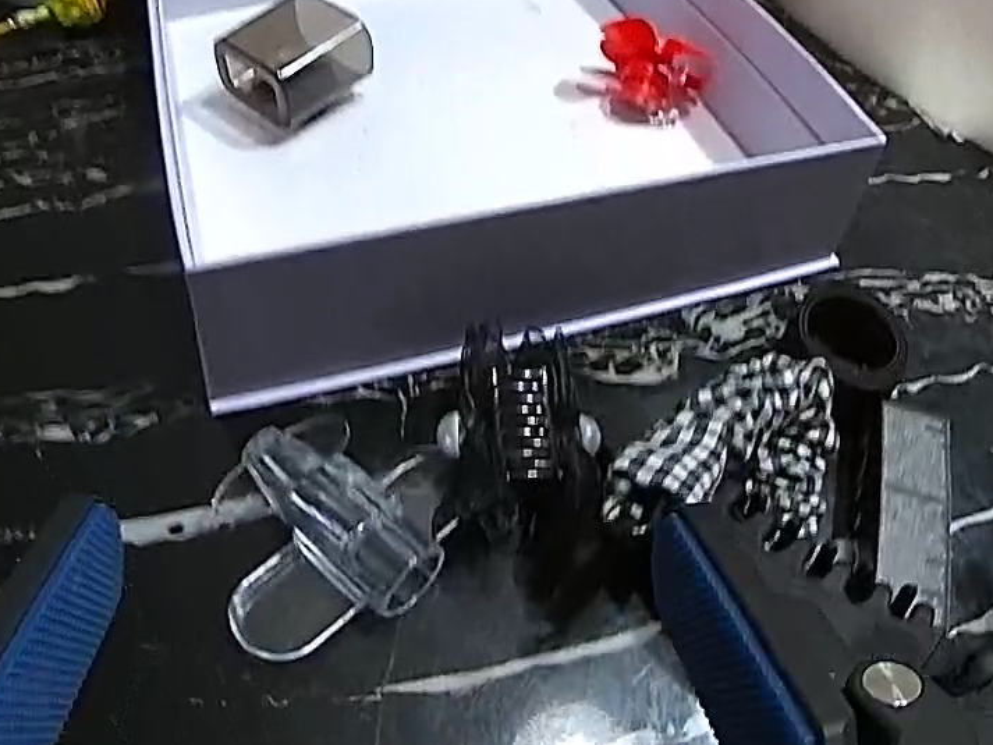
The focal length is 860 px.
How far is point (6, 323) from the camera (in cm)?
26.9
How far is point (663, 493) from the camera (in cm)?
16.9
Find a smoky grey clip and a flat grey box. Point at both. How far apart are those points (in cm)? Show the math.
Smoky grey clip: pixel (291, 57), depth ≈ 30.4 cm
Flat grey box: pixel (912, 496), depth ≈ 20.0 cm
Gap in the image plane ≈ 23.0 cm
Depth gap = 30.4 − 20.0 = 10.4 cm
Straight-line distance = √(gap in the image plane² + depth gap²) = √(23.0² + 10.4²) = 25.2 cm
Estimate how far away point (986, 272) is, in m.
0.282
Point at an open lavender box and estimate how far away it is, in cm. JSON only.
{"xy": [525, 284], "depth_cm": 24.4}
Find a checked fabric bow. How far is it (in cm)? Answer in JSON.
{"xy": [730, 437], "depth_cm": 19.0}
